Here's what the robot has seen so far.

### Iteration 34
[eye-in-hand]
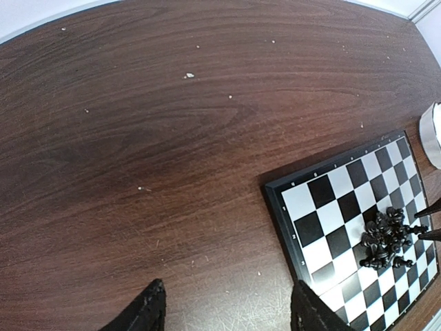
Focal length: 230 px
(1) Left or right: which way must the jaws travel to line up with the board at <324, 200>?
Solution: The answer is right.

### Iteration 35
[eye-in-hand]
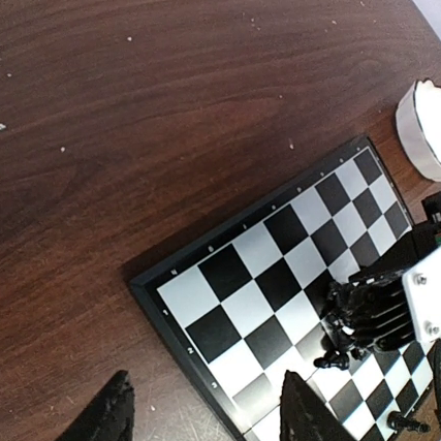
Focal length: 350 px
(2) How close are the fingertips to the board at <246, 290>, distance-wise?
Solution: It's 15.7 cm.

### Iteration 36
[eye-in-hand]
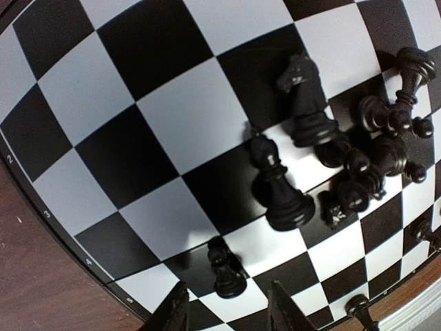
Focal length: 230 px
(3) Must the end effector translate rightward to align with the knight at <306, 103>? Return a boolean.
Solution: True
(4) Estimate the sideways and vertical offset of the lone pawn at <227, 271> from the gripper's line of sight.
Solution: That's 0.1 cm left and 0.7 cm up.
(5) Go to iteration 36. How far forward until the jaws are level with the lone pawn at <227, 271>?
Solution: 0.7 cm from the fingertips.
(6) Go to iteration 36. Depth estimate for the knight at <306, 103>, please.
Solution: Close to 7.0 cm.
